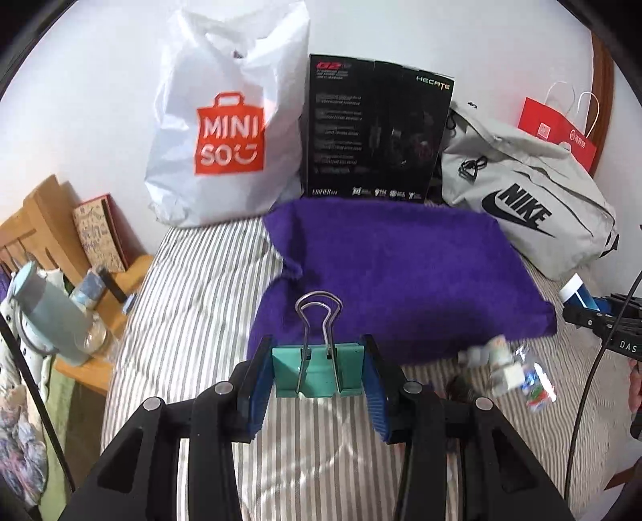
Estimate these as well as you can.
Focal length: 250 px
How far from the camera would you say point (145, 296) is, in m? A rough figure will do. 0.26 m or so.
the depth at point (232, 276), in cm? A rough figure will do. Approximately 28 cm.
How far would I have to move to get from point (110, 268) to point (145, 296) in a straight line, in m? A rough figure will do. I get 0.43 m.
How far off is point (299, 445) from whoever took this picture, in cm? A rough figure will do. That's 17 cm.
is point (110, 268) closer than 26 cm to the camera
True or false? False.
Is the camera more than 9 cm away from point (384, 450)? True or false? True.
